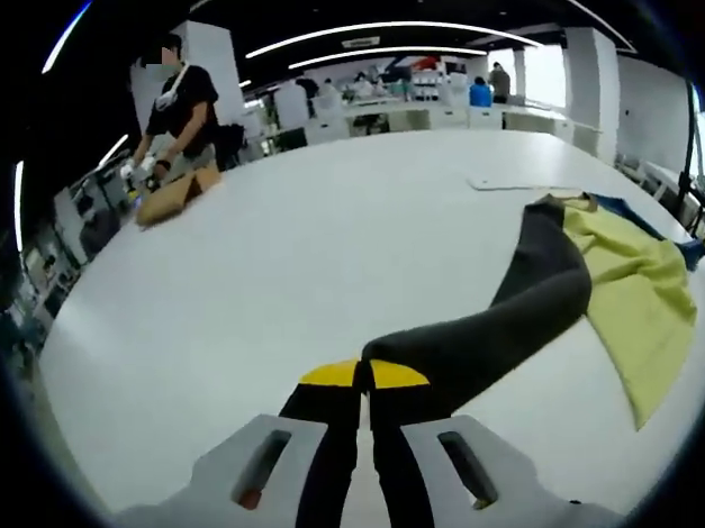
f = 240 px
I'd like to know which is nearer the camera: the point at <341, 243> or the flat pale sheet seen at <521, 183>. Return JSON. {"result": "point at <341, 243>"}
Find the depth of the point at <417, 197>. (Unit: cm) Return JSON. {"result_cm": 38}
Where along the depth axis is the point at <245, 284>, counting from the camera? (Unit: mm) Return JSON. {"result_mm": 295}
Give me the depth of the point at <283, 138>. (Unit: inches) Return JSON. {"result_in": 84}
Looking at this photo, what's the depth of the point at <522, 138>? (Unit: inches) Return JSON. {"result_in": 25}
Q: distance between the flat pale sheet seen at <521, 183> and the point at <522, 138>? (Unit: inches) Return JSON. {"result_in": 21}
